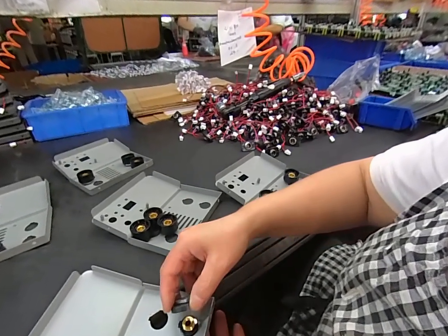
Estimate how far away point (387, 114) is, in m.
0.72
